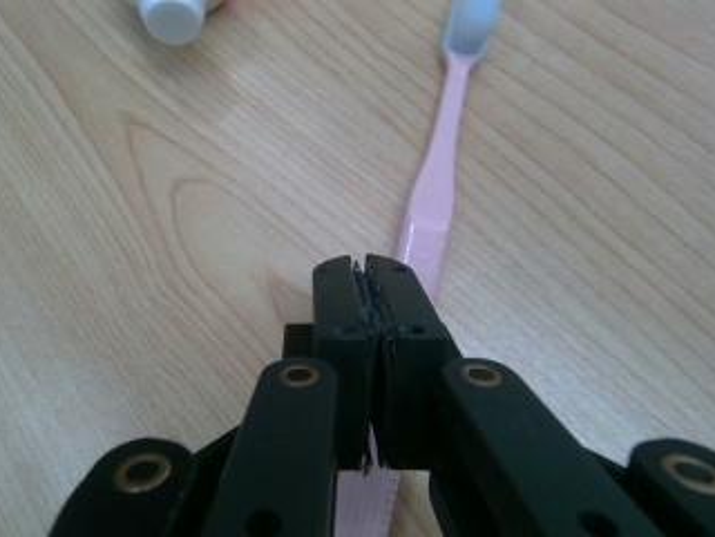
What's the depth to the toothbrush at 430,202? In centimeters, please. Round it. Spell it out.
thirteen centimetres

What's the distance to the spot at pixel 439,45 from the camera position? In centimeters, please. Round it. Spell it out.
fifteen centimetres

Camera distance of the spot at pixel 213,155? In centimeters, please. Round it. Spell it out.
fourteen centimetres

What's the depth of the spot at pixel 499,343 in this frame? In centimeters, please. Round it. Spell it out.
twelve centimetres

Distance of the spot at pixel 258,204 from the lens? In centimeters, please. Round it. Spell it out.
thirteen centimetres

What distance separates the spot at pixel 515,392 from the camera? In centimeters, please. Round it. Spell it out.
seven centimetres

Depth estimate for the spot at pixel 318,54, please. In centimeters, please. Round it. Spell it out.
fifteen centimetres

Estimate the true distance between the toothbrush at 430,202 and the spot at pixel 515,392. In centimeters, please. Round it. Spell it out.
seven centimetres

